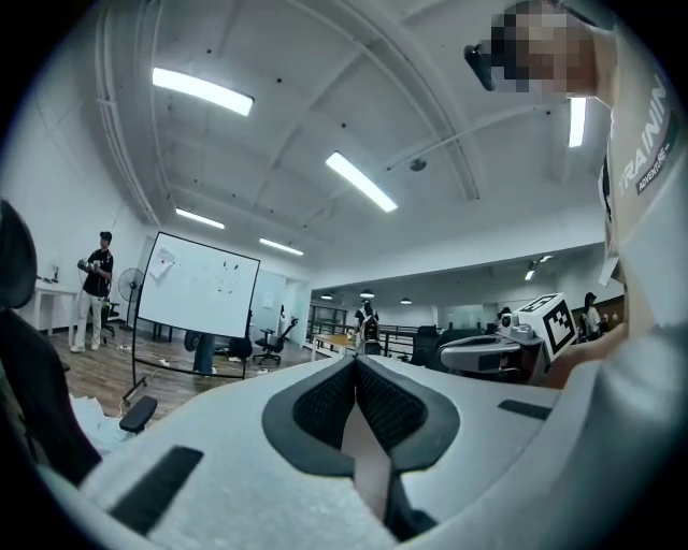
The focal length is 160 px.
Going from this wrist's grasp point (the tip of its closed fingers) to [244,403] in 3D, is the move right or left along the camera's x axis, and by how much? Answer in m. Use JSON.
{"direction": "left", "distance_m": 0.051}

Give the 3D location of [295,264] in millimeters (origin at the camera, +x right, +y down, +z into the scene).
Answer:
(-1873, -354, 5444)

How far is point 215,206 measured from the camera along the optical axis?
350.3cm

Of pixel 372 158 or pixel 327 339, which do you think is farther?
pixel 327 339

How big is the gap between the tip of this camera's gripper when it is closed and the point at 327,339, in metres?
3.161

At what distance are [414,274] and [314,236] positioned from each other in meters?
3.279

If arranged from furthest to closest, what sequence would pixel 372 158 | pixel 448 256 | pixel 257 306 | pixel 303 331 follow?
1. pixel 303 331
2. pixel 257 306
3. pixel 448 256
4. pixel 372 158

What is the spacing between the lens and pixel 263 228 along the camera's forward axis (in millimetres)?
4563

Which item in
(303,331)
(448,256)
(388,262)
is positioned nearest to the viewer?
(448,256)

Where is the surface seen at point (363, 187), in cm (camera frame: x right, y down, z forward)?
(19.0, -115.0, 197.2)

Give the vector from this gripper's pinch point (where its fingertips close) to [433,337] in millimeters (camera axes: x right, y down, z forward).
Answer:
(1333, 949, 2214)

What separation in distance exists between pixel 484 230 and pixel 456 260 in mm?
726

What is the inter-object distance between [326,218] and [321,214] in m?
0.192

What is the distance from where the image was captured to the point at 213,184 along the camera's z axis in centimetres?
295.1

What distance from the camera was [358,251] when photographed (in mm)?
4332

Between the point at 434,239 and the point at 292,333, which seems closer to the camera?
the point at 434,239

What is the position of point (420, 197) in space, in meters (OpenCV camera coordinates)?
(1.454, -1.590, 2.971)

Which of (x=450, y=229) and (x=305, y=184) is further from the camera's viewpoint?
(x=305, y=184)

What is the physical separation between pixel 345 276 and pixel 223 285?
323.5 cm

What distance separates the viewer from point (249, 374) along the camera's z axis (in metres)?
2.252

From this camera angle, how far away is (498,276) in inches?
163.58

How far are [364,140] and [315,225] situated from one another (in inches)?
112.57

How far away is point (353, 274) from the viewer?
427.0 centimetres

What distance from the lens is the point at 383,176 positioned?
2567mm

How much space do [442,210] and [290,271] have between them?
15.381ft

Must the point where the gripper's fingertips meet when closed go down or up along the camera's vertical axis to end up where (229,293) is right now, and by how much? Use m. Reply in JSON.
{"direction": "down", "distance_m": 0.148}

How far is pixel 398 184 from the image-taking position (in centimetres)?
278.8
